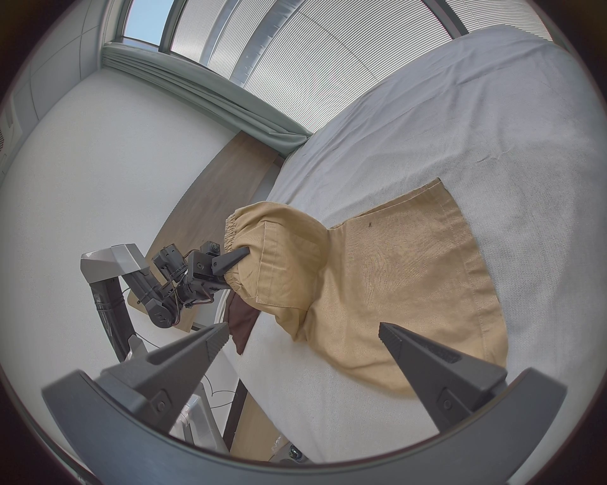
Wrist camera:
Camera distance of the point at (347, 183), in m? 0.403 metres
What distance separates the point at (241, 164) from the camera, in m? 1.129 metres
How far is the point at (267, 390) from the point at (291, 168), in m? 1.064 metres
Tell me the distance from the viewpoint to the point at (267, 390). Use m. 0.266 metres
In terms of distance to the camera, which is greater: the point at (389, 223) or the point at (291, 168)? the point at (291, 168)
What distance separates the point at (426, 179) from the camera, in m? 0.217 metres
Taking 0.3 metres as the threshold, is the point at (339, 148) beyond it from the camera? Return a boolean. true
